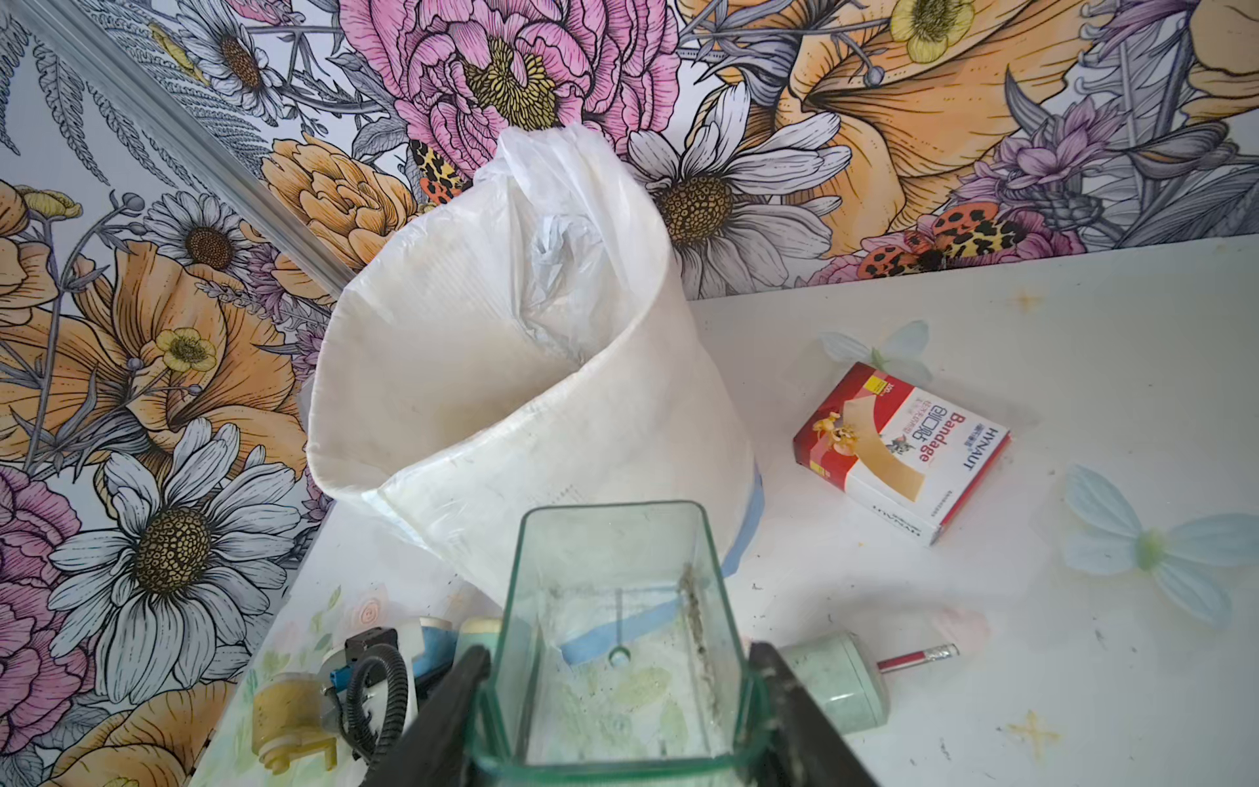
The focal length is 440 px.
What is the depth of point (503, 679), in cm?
8.7
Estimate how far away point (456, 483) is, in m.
0.221
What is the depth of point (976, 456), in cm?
35.8
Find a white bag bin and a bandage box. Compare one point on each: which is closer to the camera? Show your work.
White bag bin: at (518, 381), depth ≈ 45.0 cm
Bandage box: at (894, 444), depth ≈ 38.8 cm
Compare the depths: 38.8 < 45.0
Closer to the camera: bandage box
